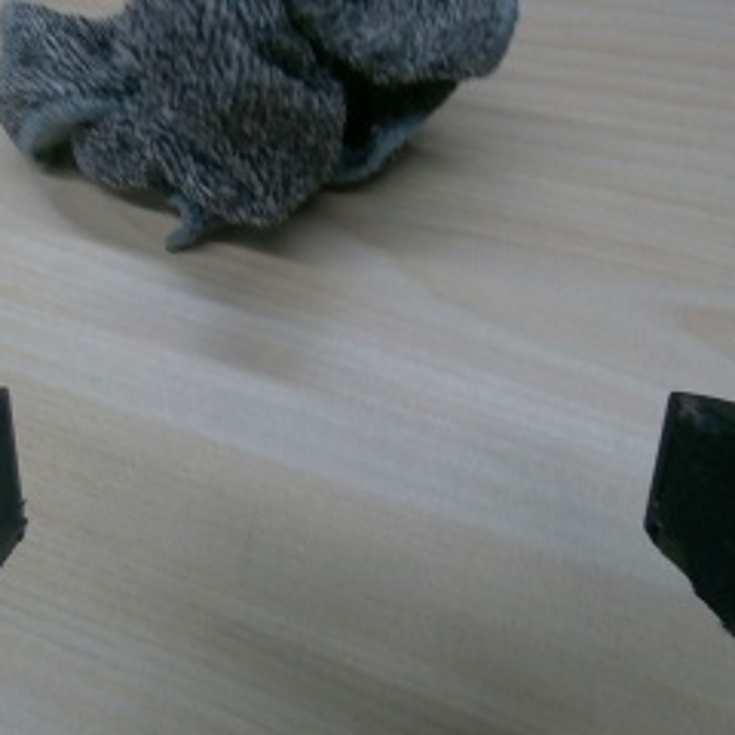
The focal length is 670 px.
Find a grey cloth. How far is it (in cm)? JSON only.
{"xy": [249, 93], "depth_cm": 12.8}
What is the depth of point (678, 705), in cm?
11.5
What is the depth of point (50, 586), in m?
0.135
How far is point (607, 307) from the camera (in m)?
0.157
